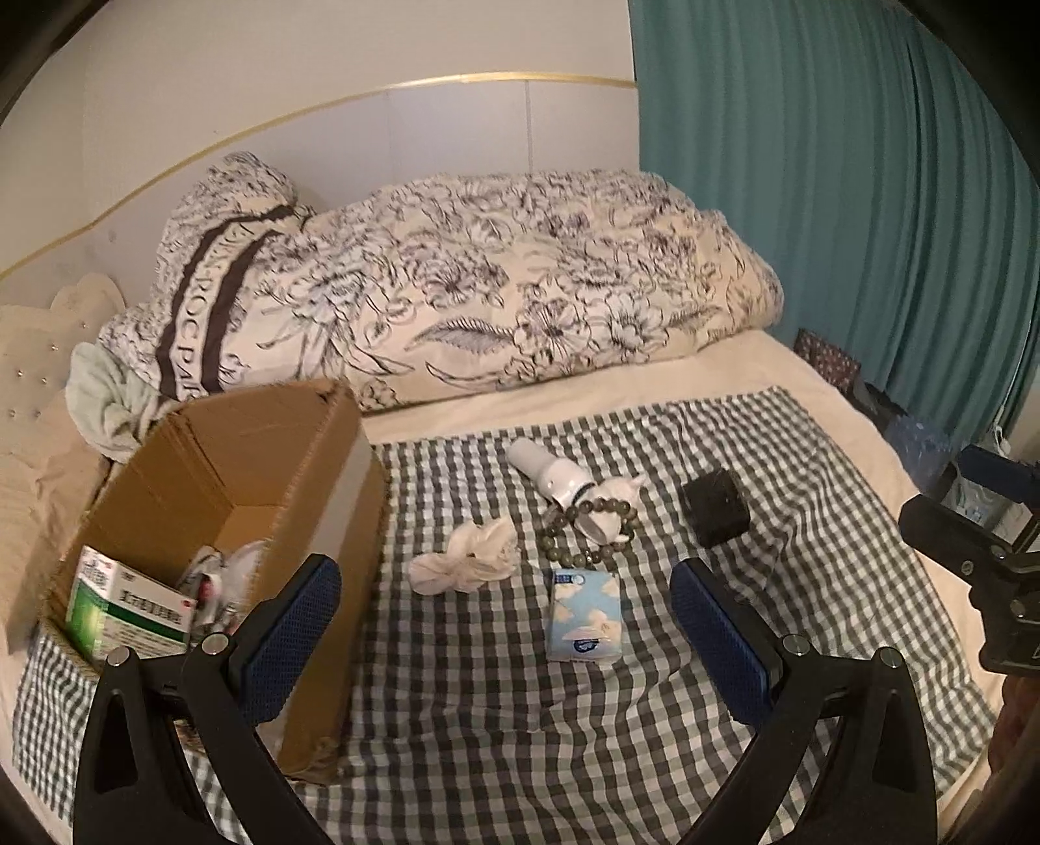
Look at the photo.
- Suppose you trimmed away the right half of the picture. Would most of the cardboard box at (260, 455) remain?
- Yes
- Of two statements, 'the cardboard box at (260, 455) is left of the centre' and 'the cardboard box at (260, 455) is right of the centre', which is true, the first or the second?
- The first
